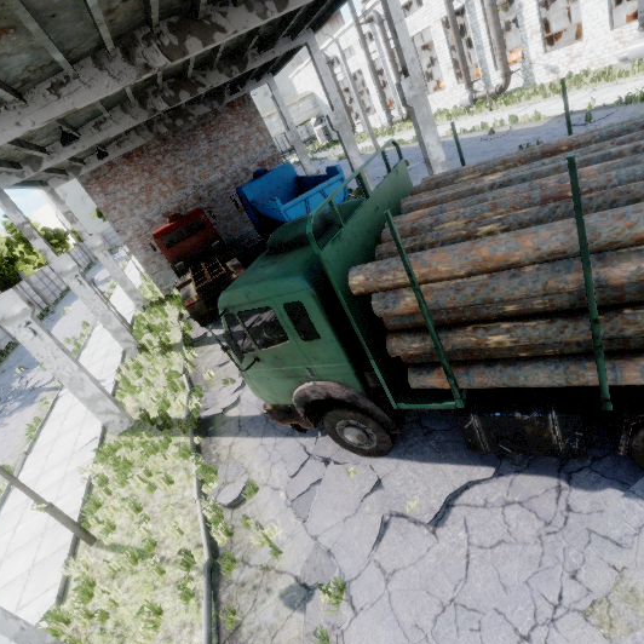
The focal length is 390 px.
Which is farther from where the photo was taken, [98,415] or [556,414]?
[98,415]

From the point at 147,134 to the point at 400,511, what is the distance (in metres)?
22.3

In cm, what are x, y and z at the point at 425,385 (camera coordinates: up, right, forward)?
(-79, 129, 477)

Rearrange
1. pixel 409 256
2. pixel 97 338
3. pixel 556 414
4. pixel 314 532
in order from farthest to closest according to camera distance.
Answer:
pixel 97 338 → pixel 314 532 → pixel 556 414 → pixel 409 256

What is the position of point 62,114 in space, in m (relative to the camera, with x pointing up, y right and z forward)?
(4.81, -6.00, 9.18)

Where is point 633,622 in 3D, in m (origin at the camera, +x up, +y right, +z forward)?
(-2.94, 3.05, 3.69)

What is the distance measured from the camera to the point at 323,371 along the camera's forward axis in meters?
5.72

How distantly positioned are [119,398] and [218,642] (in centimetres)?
1055

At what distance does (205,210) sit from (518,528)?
23.0 meters

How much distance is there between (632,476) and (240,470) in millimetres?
6597

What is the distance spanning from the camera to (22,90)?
875cm

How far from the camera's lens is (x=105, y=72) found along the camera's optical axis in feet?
30.0

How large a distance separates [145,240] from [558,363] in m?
23.5

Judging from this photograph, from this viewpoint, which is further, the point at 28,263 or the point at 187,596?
the point at 28,263

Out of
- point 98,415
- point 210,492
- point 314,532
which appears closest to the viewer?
point 314,532

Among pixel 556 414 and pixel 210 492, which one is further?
pixel 210 492

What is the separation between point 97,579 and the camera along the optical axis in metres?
7.43

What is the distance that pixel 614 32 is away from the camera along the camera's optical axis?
2163cm

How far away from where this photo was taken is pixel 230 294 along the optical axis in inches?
223

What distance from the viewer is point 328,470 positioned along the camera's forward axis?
22.7 feet

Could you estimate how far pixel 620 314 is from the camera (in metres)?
3.33

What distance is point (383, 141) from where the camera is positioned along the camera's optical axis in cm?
3807

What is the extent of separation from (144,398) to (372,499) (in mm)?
9676
